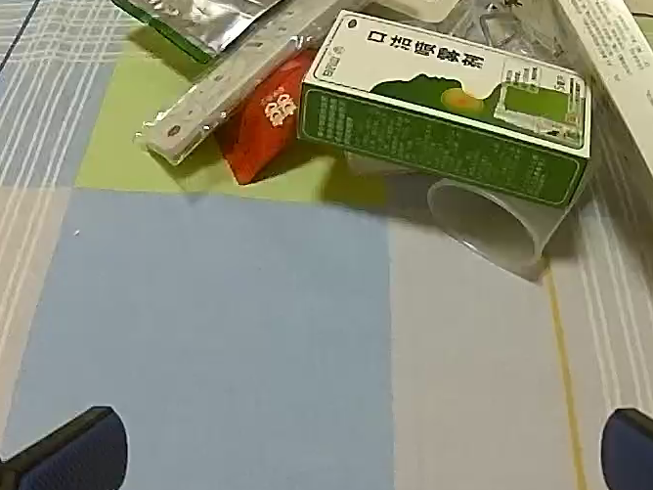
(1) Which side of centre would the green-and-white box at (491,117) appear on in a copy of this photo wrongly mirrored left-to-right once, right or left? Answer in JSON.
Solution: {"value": "left"}
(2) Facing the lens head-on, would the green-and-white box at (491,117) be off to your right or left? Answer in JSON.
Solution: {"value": "left"}
